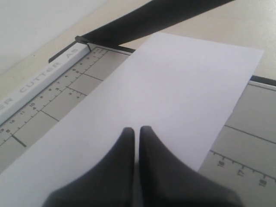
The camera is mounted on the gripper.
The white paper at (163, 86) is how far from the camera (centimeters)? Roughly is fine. 17 cm
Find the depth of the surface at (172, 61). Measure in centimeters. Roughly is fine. 20 cm
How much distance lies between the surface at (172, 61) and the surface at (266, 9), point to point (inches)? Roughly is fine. 8 in
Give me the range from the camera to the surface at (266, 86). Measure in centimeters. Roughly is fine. 15 cm
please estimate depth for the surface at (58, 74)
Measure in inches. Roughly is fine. 8 in
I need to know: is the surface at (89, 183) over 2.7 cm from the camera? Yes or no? yes
